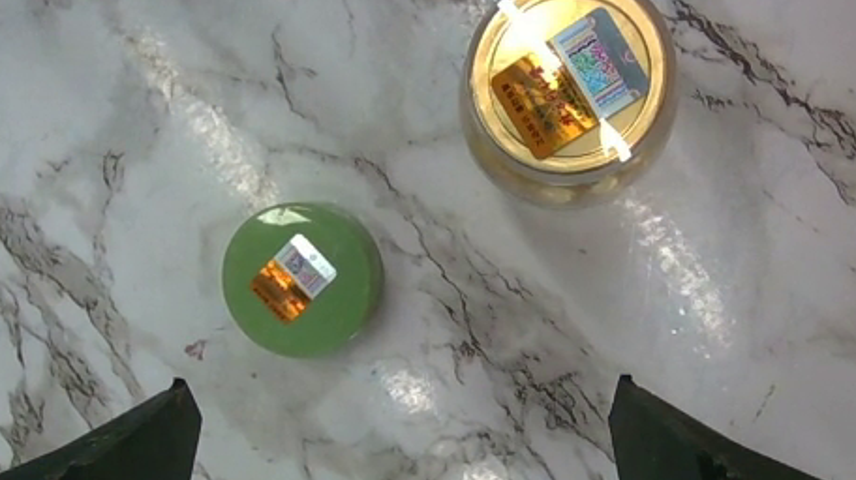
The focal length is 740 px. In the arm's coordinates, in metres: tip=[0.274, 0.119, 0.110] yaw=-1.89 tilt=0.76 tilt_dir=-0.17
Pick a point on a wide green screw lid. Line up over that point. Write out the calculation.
Wide green screw lid: pixel (303, 272)
Spot straight below the gripper: (454, 333)
Gap right in the picture ≈ -0.045 m
Gap up in the picture ≈ 0.021 m
Picture right, in the arm's axes = (cos(yaw), sin(yaw)) = (cos(-1.89), sin(-1.89)) = (-0.314, -0.949)
Picture up, in the arm's axes = (-sin(yaw), cos(yaw)) = (0.949, -0.314)
Move = gap right * picture right + gap up * picture up = -0.045 * (-0.314, -0.949) + 0.021 * (0.949, -0.314) = (0.034, 0.036) m
New position = tip + move = (0.274, 0.119) + (0.034, 0.036) = (0.308, 0.155) m
Length of the move = sqrt(0.034^2 + 0.036^2) = 0.050 m
Already lined up (within 0.02 m)? 0.050 >= 0.02, so no
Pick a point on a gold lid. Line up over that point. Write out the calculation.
Gold lid: pixel (552, 0)
Spot straight below the gripper: (454, 333)
Gap right in the picture ≈ 0.030 m
Gap up in the picture ≈ 0.077 m
Picture right, in the arm's axes = (cos(yaw), sin(yaw)) = (cos(-1.89), sin(-1.89)) = (-0.314, -0.949)
Picture up, in the arm's axes = (-sin(yaw), cos(yaw)) = (0.949, -0.314)
Move = gap right * picture right + gap up * picture up = 0.030 * (-0.314, -0.949) + 0.077 * (0.949, -0.314) = (0.064, -0.053) m
New position = tip + move = (0.274, 0.119) + (0.064, -0.053) = (0.338, 0.066) m
Length of the move = sqrt(0.064^2 + (-0.053)^2) = 0.083 m
Already lined up (within 0.02 m)? 0.083 >= 0.02, so no
